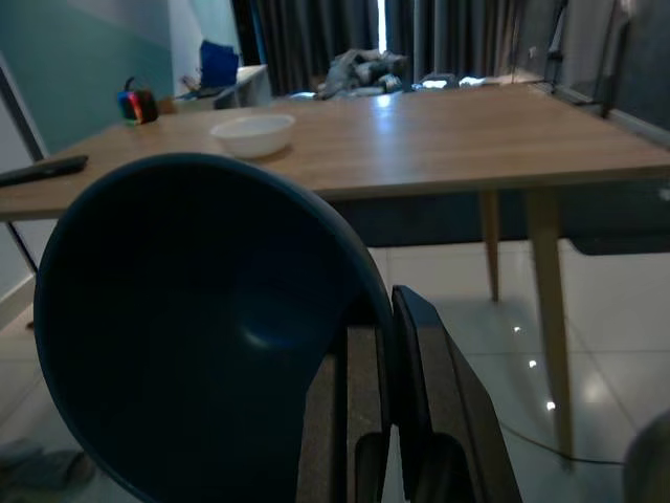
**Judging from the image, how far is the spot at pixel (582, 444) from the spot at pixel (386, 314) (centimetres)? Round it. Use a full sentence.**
The estimated distance from the spot at pixel (386, 314) to the spot at pixel (582, 444) is 111 cm.

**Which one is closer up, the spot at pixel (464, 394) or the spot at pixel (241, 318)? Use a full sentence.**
Comparing the spot at pixel (464, 394) with the spot at pixel (241, 318), the nearer to the camera is the spot at pixel (464, 394).

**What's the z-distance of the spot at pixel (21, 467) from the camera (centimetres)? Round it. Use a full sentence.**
The image puts the spot at pixel (21, 467) at a depth of 103 cm.

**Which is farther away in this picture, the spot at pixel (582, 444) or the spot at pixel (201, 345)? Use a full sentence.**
From the camera's viewpoint, the farther of the spot at pixel (582, 444) and the spot at pixel (201, 345) is the spot at pixel (582, 444).

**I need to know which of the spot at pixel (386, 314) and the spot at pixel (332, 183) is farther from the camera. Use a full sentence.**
Out of the spot at pixel (386, 314) and the spot at pixel (332, 183), the one further from the camera is the spot at pixel (332, 183).

